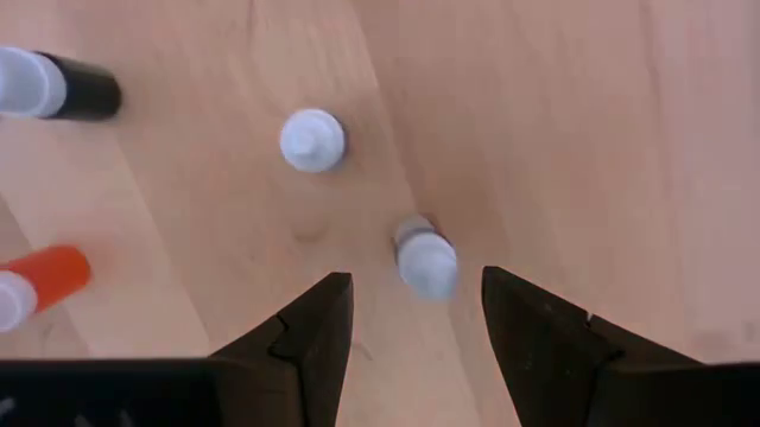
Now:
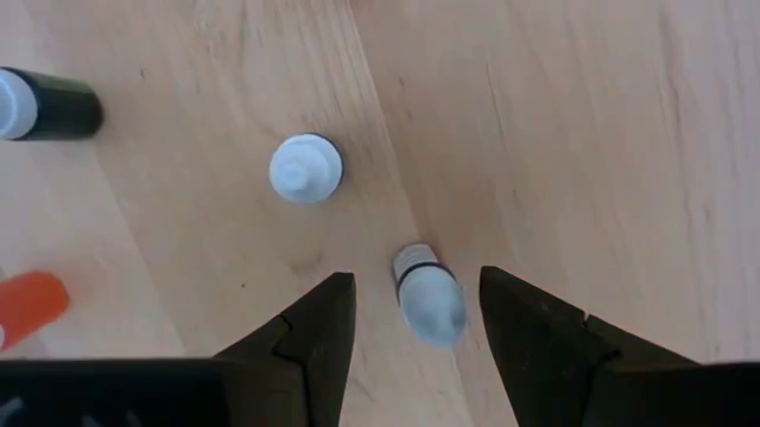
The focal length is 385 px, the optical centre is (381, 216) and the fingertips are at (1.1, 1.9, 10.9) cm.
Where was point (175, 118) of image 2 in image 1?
[188, 99]
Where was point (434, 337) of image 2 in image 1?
[430, 291]
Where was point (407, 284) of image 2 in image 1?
[406, 248]
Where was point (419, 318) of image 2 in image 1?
[417, 275]
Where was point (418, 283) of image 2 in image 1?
[416, 246]
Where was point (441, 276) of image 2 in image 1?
[438, 241]
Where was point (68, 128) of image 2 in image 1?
[91, 109]
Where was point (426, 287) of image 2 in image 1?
[424, 250]
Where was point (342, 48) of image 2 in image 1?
[344, 33]
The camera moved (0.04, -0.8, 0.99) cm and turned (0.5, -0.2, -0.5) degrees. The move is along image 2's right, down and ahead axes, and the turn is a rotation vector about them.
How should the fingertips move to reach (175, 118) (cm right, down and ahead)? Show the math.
Match in image 1: (188, 99)
Lens distortion: small
With the camera's turn undone = (188, 99) rotated by (-0.5, 0.2, 0.5) degrees = (191, 101)
Shift in y = 101 - 118 = -17 px
Pixels from centre = 101 - 216 = -115 px
Depth = (focal length * move down - pixels from centre * move ahead) / shift = (385 * (-0.8) - (-115) * 0.99) / (-17) = (-308 - (-113.85)) / (-17) = -194.15 / (-17) = 11.4 cm
Right of the camera = (x - centre x) * depth / focal length = (175 - 381) * 11.4 / 385 = -6.1 cm
Down from the camera = (y - centre y) * depth / focal length = (118 - 216) * 11.4 / 385 = -2.9 cm
From the fingertips = (right, down, depth) - fingertips = (-6.1, -2.9, 11.4) - (1.1, 1.9, 10.9) = (-7.2, -4.8, 0.5) cm
Between the fingers? no
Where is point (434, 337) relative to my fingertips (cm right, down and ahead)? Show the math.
Match in image 1: (430, 291)
Lens distortion: small
With the camera's turn undone = (430, 291) rotated by (-0.5, 0.2, 0.5) degrees = (431, 295)
Shift in y = 295 - 337 = -42 px
Pixels from centre = 295 - 216 = 79 px
Depth = (focal length * move down - pixels from centre * move ahead) / shift = (385 * (-0.8) - 79 * 0.99) / (-42) = (-308 - 78.21) / (-42) = -386.21 / (-42) = 9.2 cm
Right of the camera = (x - centre x) * depth / focal length = (434 - 381) * 9.2 / 385 = 1.3 cm
Down from the camera = (y - centre y) * depth / focal length = (337 - 216) * 9.2 / 385 = 2.9 cm
From the fingertips = (right, down, depth) - fingertips = (1.3, 2.9, 9.2) - (1.1, 1.9, 10.9) = (0.2, 1.0, -1.7) cm
Between the fingers? yes
